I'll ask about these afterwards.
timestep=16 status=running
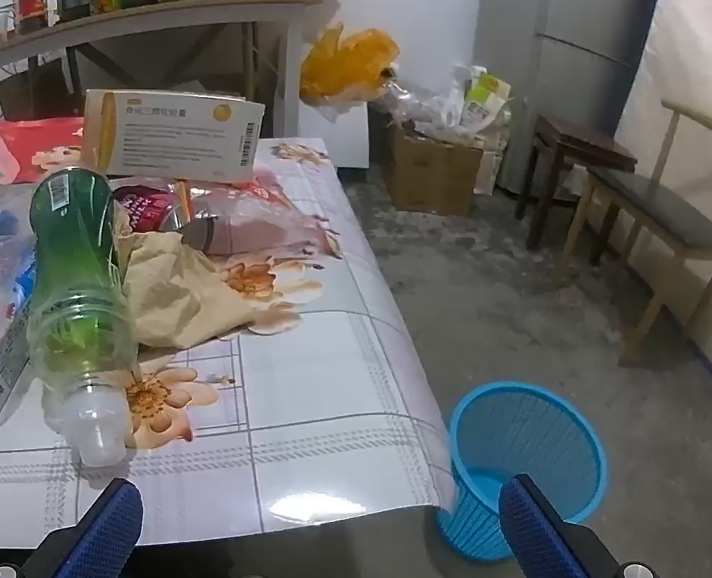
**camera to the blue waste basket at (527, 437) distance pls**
68.4 centimeters

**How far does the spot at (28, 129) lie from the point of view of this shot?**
34.1 centimeters

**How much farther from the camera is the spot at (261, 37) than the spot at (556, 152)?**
32.9 centimeters

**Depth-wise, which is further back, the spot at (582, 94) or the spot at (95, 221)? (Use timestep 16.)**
the spot at (582, 94)

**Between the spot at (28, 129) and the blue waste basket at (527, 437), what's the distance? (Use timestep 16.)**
82.2 centimeters

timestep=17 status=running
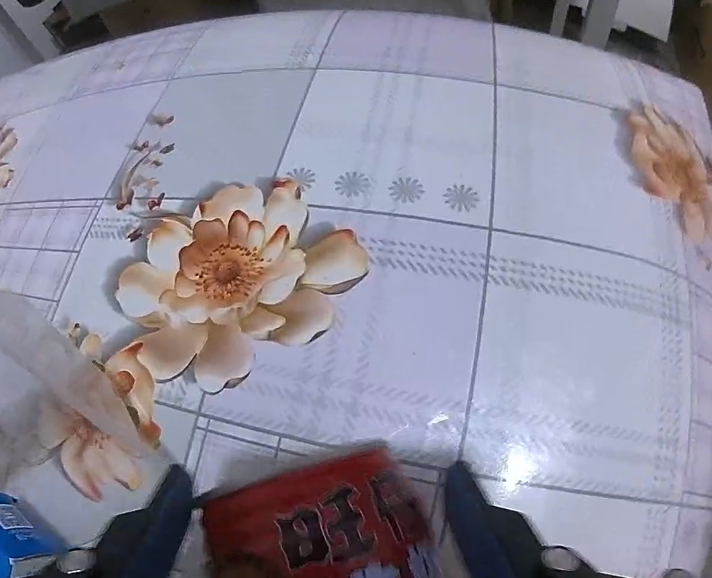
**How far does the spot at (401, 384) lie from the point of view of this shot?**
14.0 centimeters

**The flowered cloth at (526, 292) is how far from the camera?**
14.9 centimeters

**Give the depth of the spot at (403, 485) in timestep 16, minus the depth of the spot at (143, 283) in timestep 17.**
5.5 centimeters

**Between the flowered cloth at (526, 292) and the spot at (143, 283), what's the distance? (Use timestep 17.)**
14.7 centimeters

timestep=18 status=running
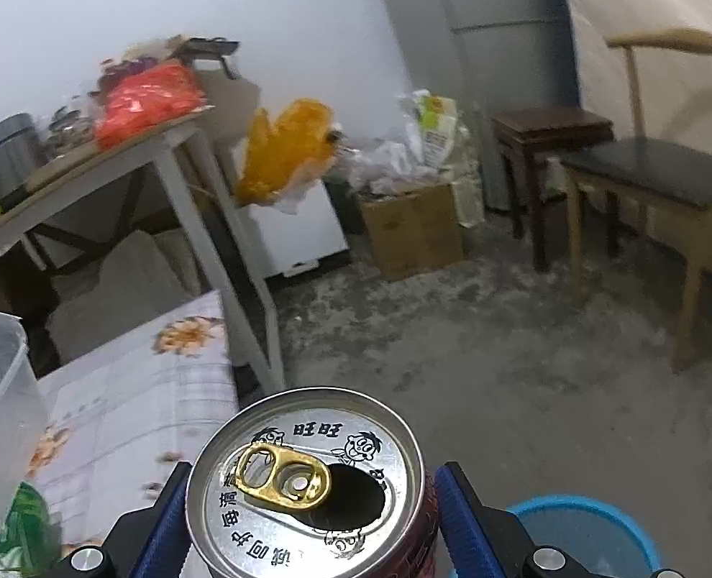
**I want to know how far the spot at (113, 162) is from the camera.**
65.6 centimeters

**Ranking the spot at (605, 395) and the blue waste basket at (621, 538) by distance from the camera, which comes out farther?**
the spot at (605, 395)

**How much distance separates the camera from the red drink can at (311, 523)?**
8.4 centimeters

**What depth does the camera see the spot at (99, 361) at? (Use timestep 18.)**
48.5 centimeters

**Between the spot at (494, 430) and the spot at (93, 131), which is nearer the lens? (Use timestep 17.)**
the spot at (494, 430)

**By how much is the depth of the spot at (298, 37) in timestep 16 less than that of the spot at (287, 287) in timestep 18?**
84.8 centimeters

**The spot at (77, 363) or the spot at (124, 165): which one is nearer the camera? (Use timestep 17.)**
the spot at (77, 363)

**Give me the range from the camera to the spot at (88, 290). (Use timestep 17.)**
17.0 centimeters

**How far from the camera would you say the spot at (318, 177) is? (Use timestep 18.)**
168.7 centimeters

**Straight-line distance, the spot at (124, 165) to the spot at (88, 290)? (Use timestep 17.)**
7.2 centimeters

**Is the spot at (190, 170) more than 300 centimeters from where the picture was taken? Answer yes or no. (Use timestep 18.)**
no

